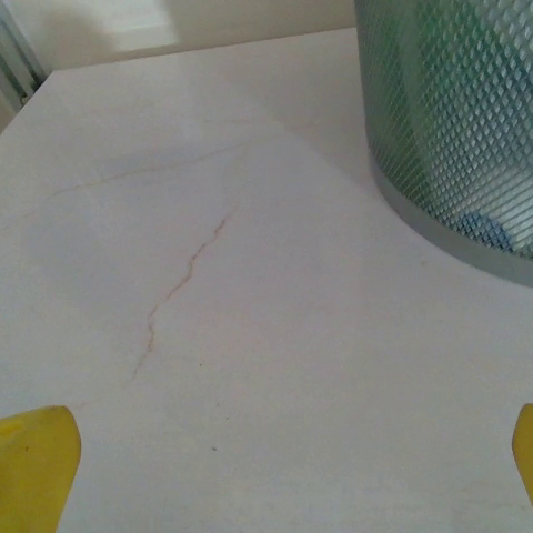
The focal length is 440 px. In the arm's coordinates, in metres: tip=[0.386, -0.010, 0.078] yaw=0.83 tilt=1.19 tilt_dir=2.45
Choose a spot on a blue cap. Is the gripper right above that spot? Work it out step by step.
Blue cap: at (483, 230)
Spot straight below the gripper: (321, 506)
Gap right in the picture ~ 0.072 m
Gap up in the picture ~ 0.089 m
Picture right, in the arm's axes = (cos(yaw), sin(yaw)) = (cos(0.83), sin(0.83)) = (0.675, 0.738)
Picture up, in the arm's axes = (-sin(yaw), cos(yaw)) = (-0.738, 0.675)
Move = gap right * picture right + gap up * picture up = 0.072 * (0.675, 0.738) + 0.089 * (-0.738, 0.675) = (-0.017, 0.113) m
New position = tip + move = (0.386, -0.010) + (-0.017, 0.113) = (0.369, 0.103) m
Length of the move = sqrt((-0.017)**2 + 0.113**2) = 0.114 m
Lined up (within 0.02 m)? 0.114 >= 0.02, so no
